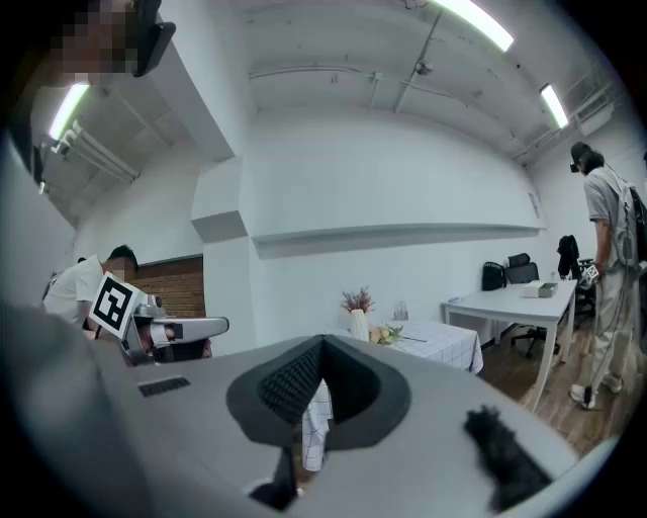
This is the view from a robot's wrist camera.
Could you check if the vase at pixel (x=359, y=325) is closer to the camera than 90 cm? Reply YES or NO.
YES
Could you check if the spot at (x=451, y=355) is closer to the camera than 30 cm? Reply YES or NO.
NO
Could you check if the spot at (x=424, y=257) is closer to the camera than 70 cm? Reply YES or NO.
NO
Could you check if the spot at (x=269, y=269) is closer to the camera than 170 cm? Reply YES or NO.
YES
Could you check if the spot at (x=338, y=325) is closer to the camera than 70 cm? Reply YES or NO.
NO
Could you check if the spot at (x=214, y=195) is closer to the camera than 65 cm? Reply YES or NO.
NO
